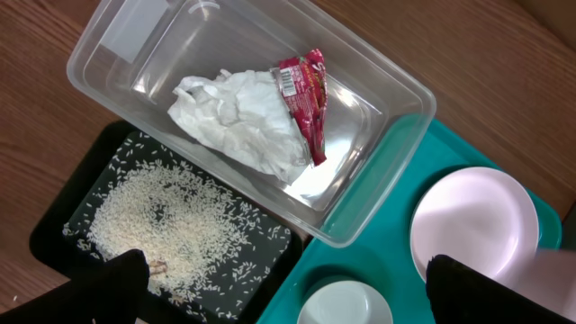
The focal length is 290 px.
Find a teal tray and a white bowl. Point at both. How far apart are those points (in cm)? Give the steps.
Teal tray: pixel (374, 261), depth: about 40.2 cm
White bowl: pixel (346, 302), depth: about 39.6 cm
Difference across the image: about 6.7 cm
Depth difference = 40.2 - 39.6 = 0.6 cm
Distance = sqrt(difference across the image^2 + depth difference^2) = sqrt(6.7^2 + 0.6^2) = 6.7 cm
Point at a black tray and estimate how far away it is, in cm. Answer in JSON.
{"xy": [55, 250], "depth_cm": 35.5}
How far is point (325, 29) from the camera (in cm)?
29.2
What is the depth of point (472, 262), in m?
0.414
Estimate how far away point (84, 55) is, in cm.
26.2
